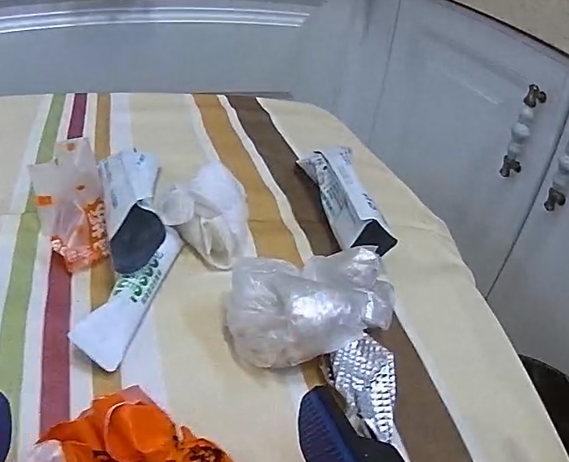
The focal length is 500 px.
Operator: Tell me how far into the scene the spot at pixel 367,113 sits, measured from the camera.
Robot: Roughly 84.2 cm
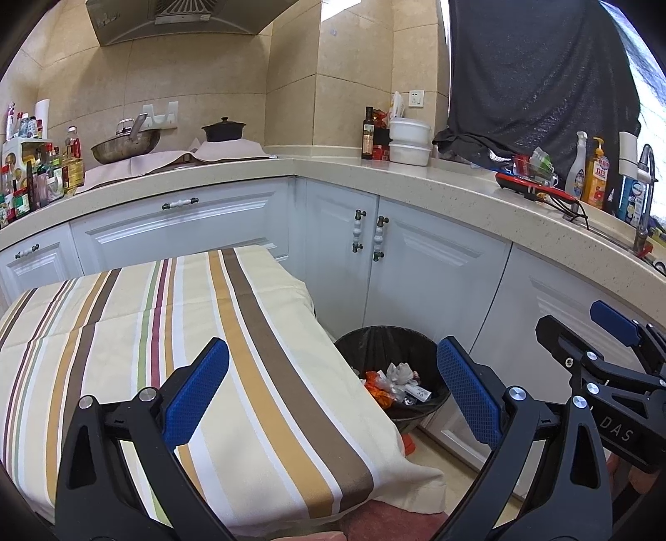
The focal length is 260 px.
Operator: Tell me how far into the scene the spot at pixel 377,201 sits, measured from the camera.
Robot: Roughly 61.7 cm
